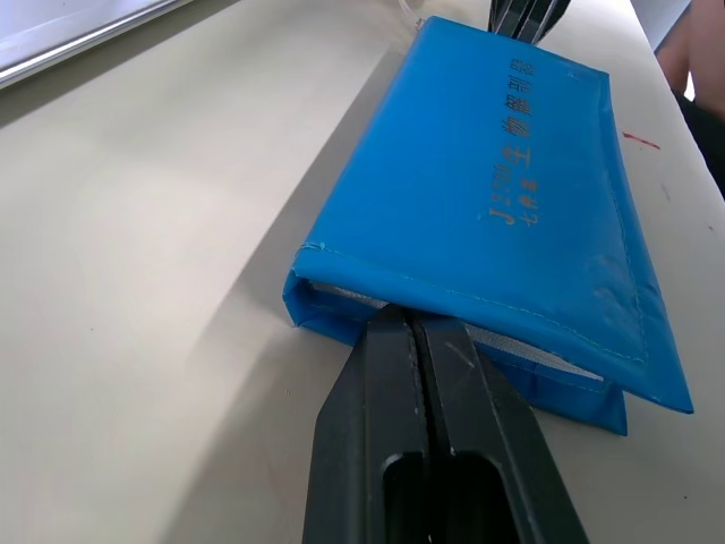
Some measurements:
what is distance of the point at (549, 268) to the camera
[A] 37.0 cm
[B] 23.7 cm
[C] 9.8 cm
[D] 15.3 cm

C

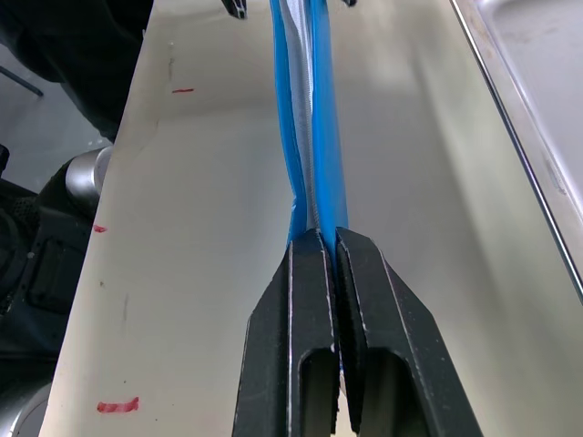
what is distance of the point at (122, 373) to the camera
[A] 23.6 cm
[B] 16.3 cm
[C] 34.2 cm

B

